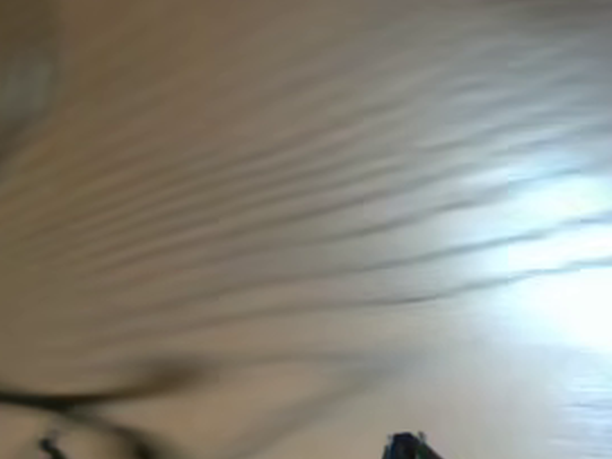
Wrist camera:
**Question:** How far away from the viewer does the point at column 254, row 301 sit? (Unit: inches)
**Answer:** Looks like 7.4 in.

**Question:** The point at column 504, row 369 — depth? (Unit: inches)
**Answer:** The camera is 6.8 in from the point at column 504, row 369.

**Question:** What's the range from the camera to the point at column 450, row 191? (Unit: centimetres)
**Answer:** 15.5 cm.

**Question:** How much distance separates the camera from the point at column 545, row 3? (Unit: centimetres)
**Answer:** Looks like 13.1 cm.

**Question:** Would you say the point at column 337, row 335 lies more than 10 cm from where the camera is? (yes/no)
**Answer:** Yes

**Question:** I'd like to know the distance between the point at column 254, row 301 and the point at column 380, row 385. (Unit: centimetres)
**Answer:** It's about 3.8 cm.

